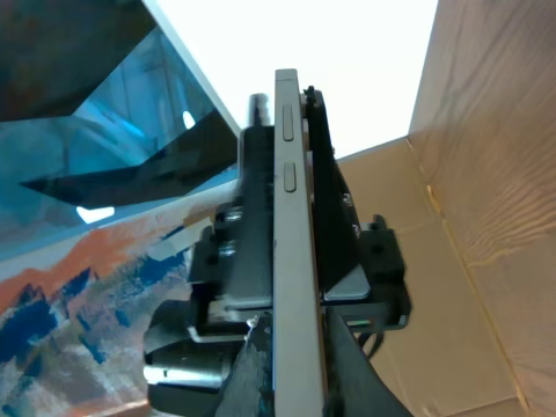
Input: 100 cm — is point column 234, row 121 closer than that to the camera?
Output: yes
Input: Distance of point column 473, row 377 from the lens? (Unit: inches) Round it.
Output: approx. 29 in
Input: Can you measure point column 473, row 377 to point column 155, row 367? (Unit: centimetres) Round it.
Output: approx. 75 cm
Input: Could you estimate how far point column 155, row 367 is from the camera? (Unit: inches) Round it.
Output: approx. 9 in
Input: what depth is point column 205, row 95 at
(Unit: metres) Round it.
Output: approx. 0.71 m
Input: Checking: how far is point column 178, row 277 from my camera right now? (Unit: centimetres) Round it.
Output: approx. 88 cm
